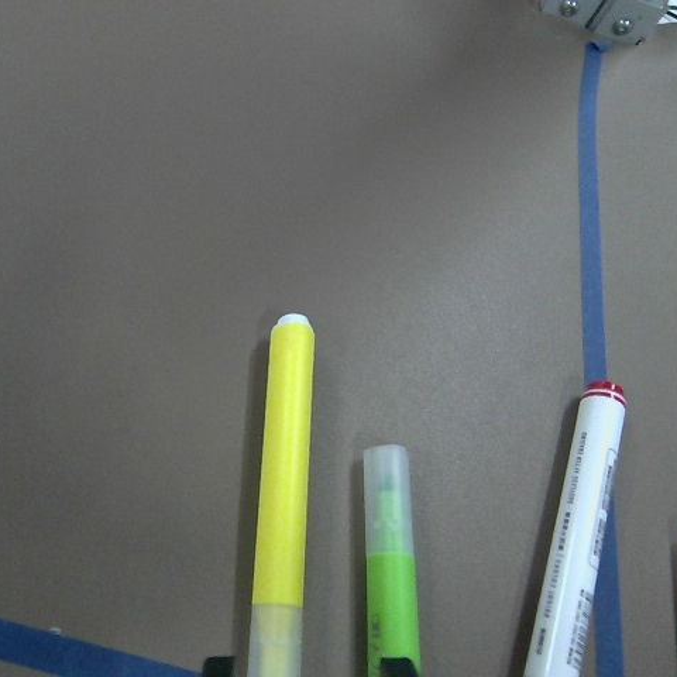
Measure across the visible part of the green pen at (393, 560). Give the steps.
Real size ≈ 1.5 cm
Edges: (365, 562), (414, 560)
Size in pixels = √((414 − 365)² + (562 − 560)²) = 49 px
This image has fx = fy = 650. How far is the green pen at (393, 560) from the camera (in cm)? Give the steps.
Distance from the camera = focal length × real size ÷ size in pixels = 650 × 1.5 ÷ 49 = 19.9 cm
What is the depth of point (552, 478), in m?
0.239
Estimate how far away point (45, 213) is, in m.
0.250
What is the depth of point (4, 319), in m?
0.227
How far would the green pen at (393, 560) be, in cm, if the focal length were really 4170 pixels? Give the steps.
Distance from the camera = focal length × real size ÷ size in pixels = 4170 × 1.5 ÷ 49 = 127.7 cm
